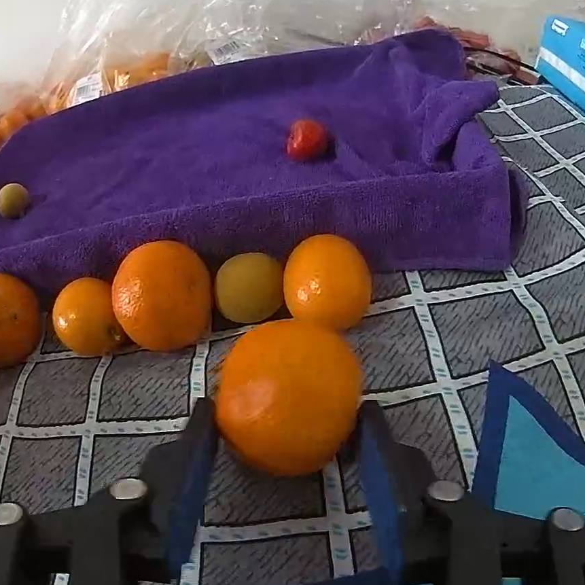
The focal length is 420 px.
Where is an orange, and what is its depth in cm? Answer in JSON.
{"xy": [288, 395], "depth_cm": 9.7}
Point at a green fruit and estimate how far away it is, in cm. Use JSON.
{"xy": [251, 278], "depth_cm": 15.0}
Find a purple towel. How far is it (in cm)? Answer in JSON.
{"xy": [186, 159], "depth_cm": 24.8}
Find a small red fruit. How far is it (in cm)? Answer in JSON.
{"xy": [307, 140], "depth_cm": 21.1}
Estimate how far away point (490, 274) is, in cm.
15.4
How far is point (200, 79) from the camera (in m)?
0.29
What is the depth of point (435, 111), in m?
0.19
